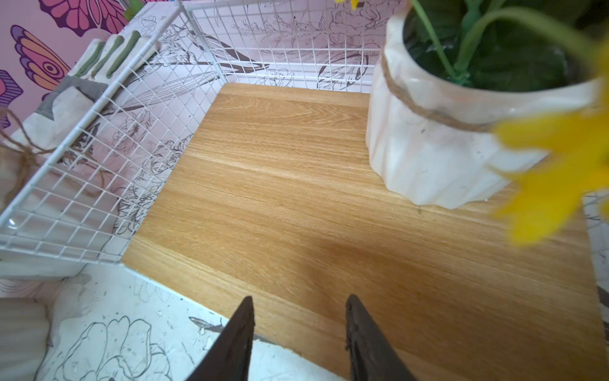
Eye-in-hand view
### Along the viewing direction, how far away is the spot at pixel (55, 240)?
~0.165 metres.

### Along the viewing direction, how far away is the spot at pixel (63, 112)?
~0.297 metres.

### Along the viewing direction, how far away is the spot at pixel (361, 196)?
~0.152 metres.

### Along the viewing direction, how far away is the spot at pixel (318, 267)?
~0.138 metres.

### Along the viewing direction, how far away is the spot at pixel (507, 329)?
~0.108 metres.

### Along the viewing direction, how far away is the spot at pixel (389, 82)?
~0.100 metres.

